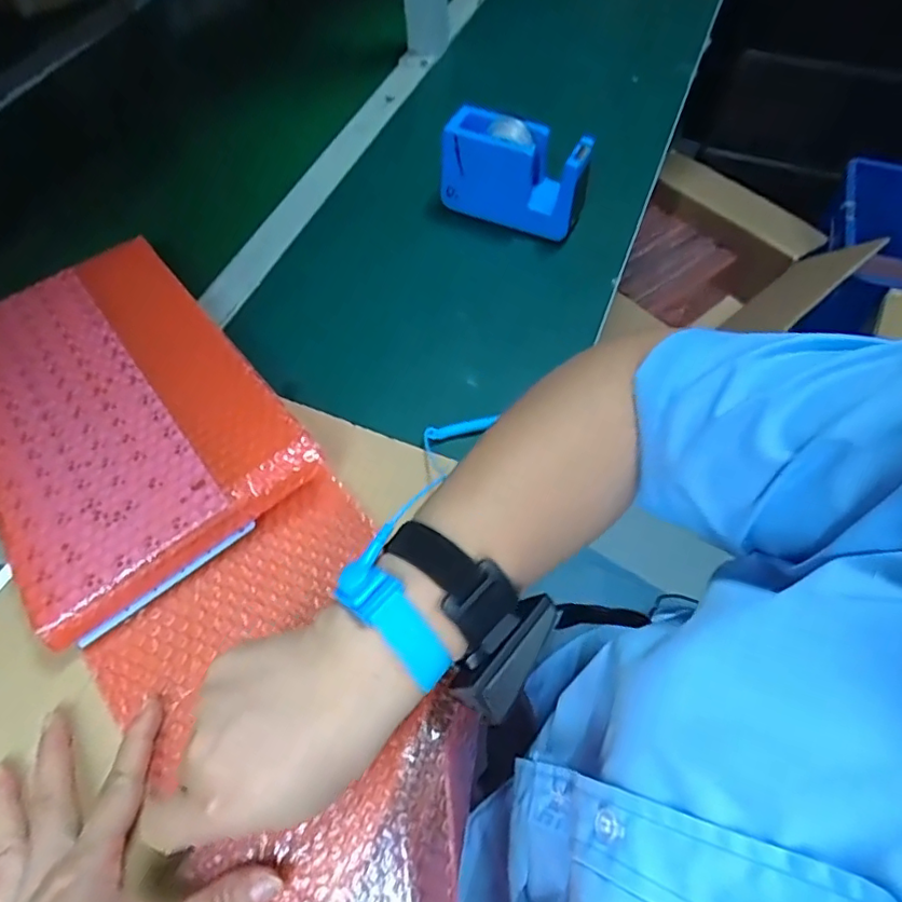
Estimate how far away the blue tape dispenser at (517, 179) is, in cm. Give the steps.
Edge pixels: (441, 155), (585, 192)
Actual span ≈ 13.7 cm
Span in pixels = √((585 − 441)² + (192 − 155)²) = 149 px
Focal length ≈ 610 px
Depth = focal length × actual span ÷ span in pixels = 610 × 13.7 ÷ 149 = 56.1 cm
